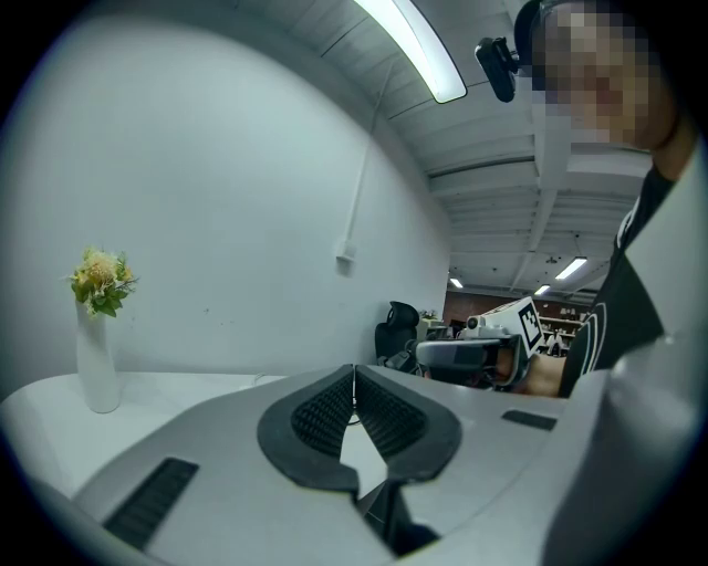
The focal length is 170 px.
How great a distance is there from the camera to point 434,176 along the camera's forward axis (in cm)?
160.7

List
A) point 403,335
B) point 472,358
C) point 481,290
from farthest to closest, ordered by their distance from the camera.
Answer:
1. point 481,290
2. point 403,335
3. point 472,358

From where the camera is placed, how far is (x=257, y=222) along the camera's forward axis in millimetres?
545

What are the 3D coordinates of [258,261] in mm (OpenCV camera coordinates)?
(-351, -80, 562)

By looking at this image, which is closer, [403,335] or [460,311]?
[403,335]

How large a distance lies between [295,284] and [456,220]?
2.705 metres

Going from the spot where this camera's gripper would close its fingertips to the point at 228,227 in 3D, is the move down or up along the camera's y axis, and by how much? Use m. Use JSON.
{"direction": "up", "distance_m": 0.245}

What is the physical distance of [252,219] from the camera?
0.532m

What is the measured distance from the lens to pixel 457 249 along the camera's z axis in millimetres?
3177

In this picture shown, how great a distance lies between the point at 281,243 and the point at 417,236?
4.028 ft

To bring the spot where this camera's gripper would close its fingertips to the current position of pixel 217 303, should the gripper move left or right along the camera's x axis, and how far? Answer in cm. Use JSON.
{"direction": "left", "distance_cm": 46.7}

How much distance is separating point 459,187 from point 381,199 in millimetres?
1107

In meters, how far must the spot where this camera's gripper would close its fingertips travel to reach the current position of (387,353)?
0.921

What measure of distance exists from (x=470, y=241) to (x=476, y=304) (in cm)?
309.0

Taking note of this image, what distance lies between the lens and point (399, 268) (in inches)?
48.87

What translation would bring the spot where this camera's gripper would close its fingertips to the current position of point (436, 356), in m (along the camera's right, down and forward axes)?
(0.077, 0.023, 0.044)

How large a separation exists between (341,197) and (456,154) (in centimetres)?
139.5

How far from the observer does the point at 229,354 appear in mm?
493

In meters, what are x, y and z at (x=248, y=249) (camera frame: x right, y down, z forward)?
(-0.377, -0.121, 0.533)

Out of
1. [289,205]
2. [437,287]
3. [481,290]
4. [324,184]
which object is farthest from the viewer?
[481,290]

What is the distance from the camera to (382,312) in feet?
3.663

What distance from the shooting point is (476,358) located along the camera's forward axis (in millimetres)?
144

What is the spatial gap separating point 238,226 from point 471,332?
0.700 meters

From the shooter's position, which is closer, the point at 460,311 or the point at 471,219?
the point at 471,219

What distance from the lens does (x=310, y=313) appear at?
2.394 feet

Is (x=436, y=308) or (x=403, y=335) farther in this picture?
(x=436, y=308)

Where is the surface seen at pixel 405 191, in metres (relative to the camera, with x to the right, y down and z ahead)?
(0.428, -0.764, 1.261)
